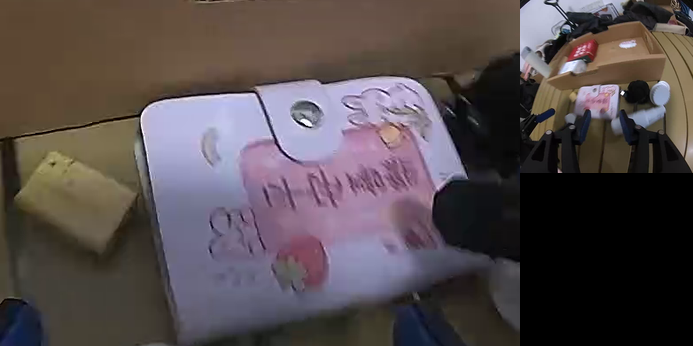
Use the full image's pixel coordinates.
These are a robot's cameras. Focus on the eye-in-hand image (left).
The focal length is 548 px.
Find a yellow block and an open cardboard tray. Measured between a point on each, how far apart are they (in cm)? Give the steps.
Yellow block: at (79, 201), depth ≈ 15.5 cm
Open cardboard tray: at (132, 59), depth ≈ 15.2 cm
Offset in the image plane ≈ 4.3 cm
Depth offset = 15.5 − 15.2 = 0.3 cm
Straight-line distance = √(offset in the image plane² + depth offset²) = √(4.3² + 0.3²) = 4.3 cm
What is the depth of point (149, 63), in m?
0.156
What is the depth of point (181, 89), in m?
0.171
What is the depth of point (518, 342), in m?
0.154
